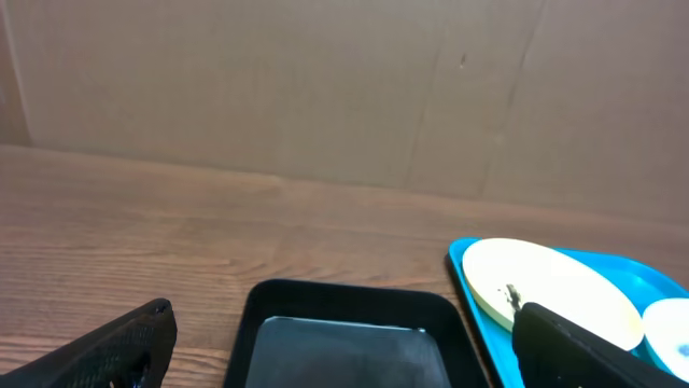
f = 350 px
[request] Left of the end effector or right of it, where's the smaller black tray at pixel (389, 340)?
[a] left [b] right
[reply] b
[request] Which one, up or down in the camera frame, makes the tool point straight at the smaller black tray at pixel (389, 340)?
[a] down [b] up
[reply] a
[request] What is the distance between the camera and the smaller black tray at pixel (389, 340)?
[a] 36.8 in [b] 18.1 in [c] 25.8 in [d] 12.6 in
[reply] d
